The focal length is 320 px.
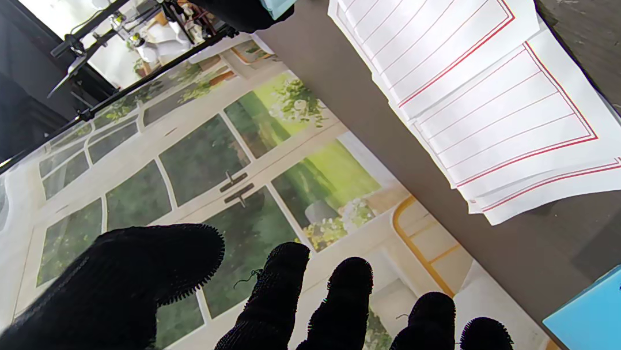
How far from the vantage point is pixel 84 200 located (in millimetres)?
776

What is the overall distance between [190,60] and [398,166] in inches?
33.24

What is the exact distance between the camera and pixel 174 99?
37.83 inches

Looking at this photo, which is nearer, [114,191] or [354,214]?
[354,214]

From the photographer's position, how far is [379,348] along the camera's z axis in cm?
44.7

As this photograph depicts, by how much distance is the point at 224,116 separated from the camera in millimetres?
856

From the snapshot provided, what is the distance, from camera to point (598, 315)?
18.3 centimetres

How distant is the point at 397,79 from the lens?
289 millimetres

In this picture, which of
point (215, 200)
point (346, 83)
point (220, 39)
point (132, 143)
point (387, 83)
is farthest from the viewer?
point (220, 39)

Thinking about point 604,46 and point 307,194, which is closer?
point 604,46

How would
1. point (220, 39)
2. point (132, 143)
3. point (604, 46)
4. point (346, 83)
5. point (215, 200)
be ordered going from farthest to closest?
1. point (220, 39)
2. point (132, 143)
3. point (215, 200)
4. point (346, 83)
5. point (604, 46)

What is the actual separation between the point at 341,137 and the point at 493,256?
15.53 inches

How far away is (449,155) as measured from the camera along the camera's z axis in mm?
287

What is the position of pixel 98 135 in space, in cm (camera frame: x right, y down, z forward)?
(-63.1, -11.8, 93.2)

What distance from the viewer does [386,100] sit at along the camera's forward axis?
433mm

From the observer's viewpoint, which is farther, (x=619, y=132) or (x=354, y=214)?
(x=354, y=214)

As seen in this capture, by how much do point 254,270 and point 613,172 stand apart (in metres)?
0.49

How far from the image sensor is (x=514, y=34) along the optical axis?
0.642 ft

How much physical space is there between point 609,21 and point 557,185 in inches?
4.99

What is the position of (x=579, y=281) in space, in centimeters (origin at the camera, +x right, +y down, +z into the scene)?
(24.7, 9.7, 28.5)

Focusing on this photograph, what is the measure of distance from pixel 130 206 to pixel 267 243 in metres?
0.38

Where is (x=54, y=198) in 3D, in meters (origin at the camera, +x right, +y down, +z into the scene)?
(-0.668, 0.062, 0.803)

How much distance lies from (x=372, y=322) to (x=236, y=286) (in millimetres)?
238
